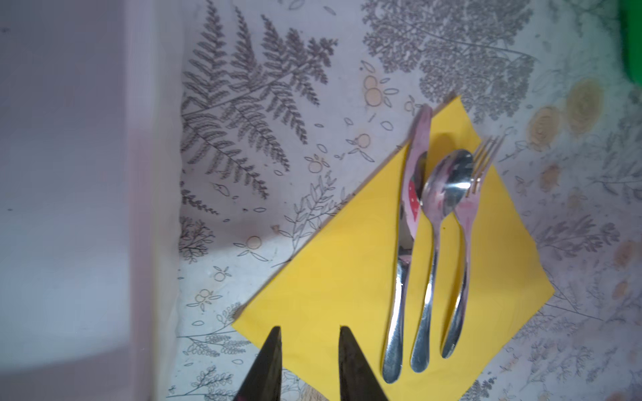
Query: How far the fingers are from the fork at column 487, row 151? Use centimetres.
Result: about 16.7 centimetres
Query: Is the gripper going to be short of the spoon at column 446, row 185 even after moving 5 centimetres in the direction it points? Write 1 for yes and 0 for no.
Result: 1
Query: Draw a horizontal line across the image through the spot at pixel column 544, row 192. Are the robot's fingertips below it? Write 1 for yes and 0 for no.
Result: 1
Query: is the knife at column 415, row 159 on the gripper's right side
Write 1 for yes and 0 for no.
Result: 1
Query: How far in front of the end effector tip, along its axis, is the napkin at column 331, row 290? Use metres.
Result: about 0.051 metres
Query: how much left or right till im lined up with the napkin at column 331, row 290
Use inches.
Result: 0.6 inches right
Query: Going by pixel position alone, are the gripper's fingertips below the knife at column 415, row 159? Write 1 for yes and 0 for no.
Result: 1
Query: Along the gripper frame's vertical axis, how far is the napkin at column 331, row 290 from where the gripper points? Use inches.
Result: 1.0 inches down
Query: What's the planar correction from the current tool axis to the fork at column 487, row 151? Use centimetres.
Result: 12.6 centimetres right, then 5.2 centimetres up
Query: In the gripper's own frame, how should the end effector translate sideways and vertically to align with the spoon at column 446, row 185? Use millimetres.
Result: 85 millimetres right, then 38 millimetres up
